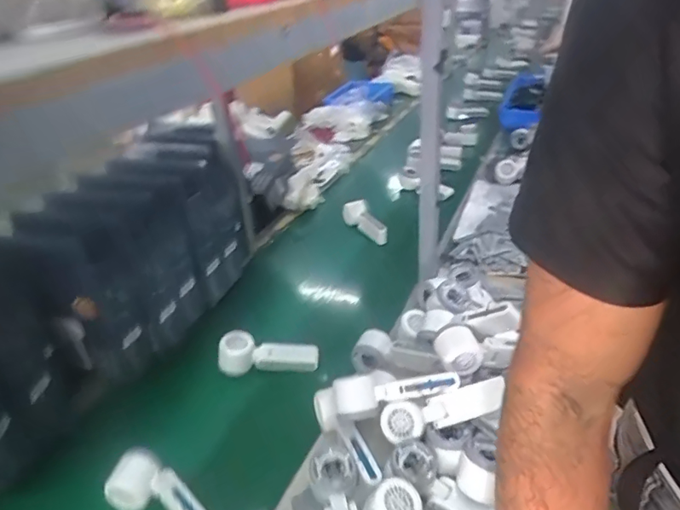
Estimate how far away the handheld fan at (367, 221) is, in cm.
123.9
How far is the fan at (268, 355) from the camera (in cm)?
84.4
